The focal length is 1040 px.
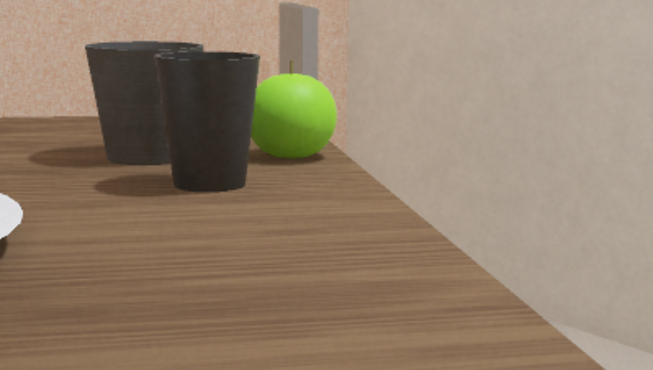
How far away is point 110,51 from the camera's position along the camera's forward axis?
0.741 m

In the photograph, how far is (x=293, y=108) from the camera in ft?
2.510

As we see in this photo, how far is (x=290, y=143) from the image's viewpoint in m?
0.773

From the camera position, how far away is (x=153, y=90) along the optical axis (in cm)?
74.9

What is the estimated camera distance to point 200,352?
1.300 ft

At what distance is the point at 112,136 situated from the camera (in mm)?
768

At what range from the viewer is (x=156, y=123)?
758mm
